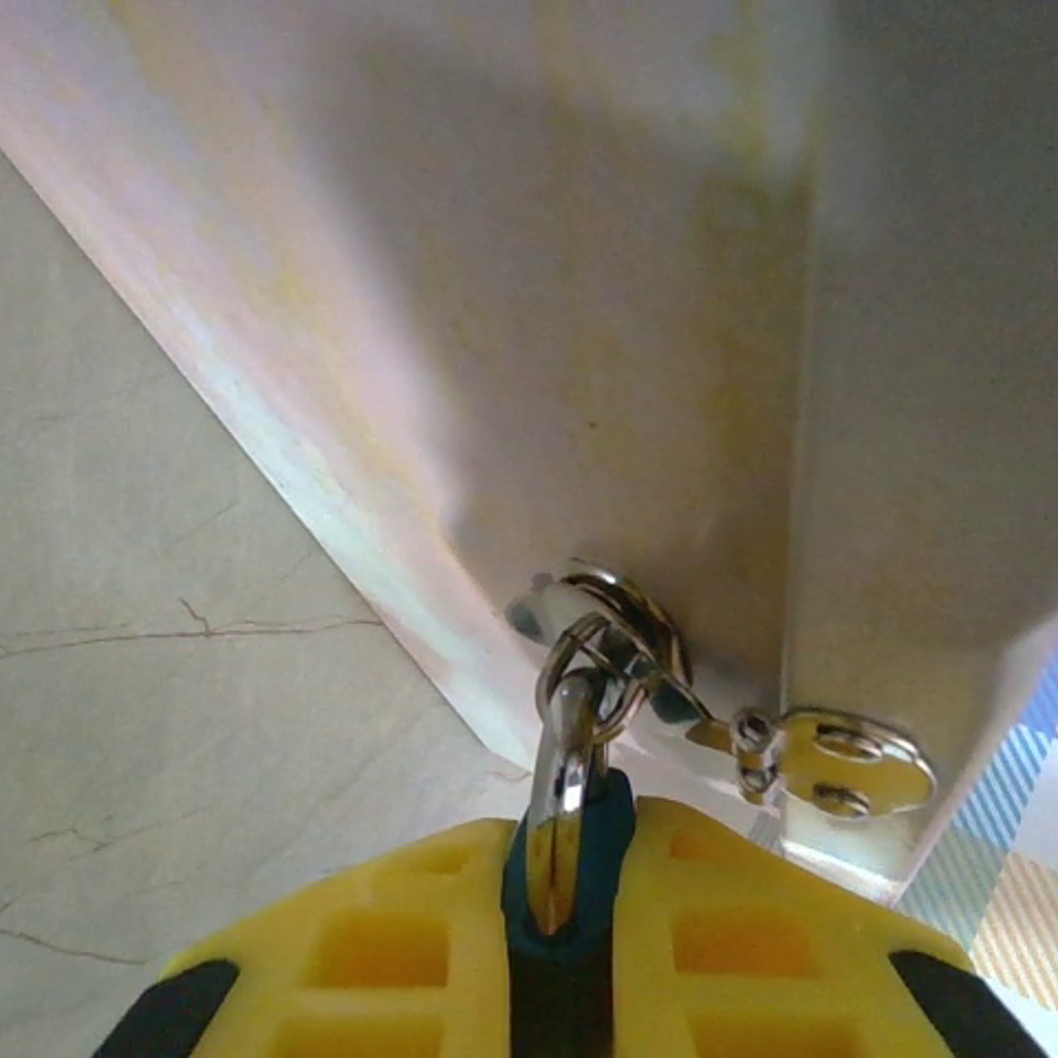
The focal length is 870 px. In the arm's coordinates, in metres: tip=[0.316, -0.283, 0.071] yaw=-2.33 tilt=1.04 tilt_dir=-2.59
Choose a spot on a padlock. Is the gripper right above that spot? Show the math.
Padlock: pixel (605, 827)
Spot straight below the gripper: (218, 675)
Error right in the picture ≈ -0.002 m
Error up in the picture ≈ 0.014 m (measured parallel to the ground, though from here the point appears below the landing spot)
Picture right, in the arm's axes = (cos(yaw), sin(yaw)) = (cos(-2.33), sin(-2.33)) = (-0.688, -0.725)
Picture up, in the arm's axes = (-sin(yaw), cos(yaw)) = (0.725, -0.688)
Move = error right × picture right + error up × picture up = -0.002 × (-0.688, -0.725) + 0.014 × (0.725, -0.688) = (0.012, -0.008) m
New position = tip + move = (0.316, -0.283) + (0.012, -0.008) = (0.328, -0.291) m
Distance to move = √(0.012² + (-0.008)²) = 0.014 m
Lined up (within 0.02 m)? 0.014 < 0.02, so yes
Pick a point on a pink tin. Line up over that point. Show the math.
Pink tin: pixel (585, 289)
Spot straight below the gripper: (218, 675)
Error right in the picture ≈ 0.002 m
Error up in the picture ≈ 0.063 m
Picture right, in the arm's axes = (cos(yaw), sin(yaw)) = (cos(-2.33), sin(-2.33)) = (-0.688, -0.725)
Picture up, in the arm's axes = (-sin(yaw), cos(yaw)) = (0.725, -0.688)
Move = error right × picture right + error up × picture up = 0.002 × (-0.688, -0.725) + 0.063 × (0.725, -0.688) = (0.044, -0.045) m
New position = tip + move = (0.316, -0.283) + (0.044, -0.045) = (0.360, -0.328) m
Distance to move = √(0.044² + (-0.045)²) = 0.063 m
Lined up already (within 0.02 m)? 0.063 ≥ 0.02, so no
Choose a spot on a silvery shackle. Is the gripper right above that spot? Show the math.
Silvery shackle: pixel (563, 752)
Spot straight below the gripper: (218, 675)
Error right in the picture ≈ -0.002 m
Error up in the picture ≈ 0.021 m (measured parallel to the ground, though from here the point appears below the landing spot)
Picture right, in the arm's axes = (cos(yaw), sin(yaw)) = (cos(-2.33), sin(-2.33)) = (-0.688, -0.725)
Picture up, in the arm's axes = (-sin(yaw), cos(yaw)) = (0.725, -0.688)
Move = error right × picture right + error up × picture up = -0.002 × (-0.688, -0.725) + 0.021 × (0.725, -0.688) = (0.017, -0.013) m
New position = tip + move = (0.316, -0.283) + (0.017, -0.013) = (0.333, -0.296) m
Distance to move = √(0.017² + (-0.013)²) = 0.021 m
Lined up (within 0.02 m)? 0.021 ≥ 0.02, so no
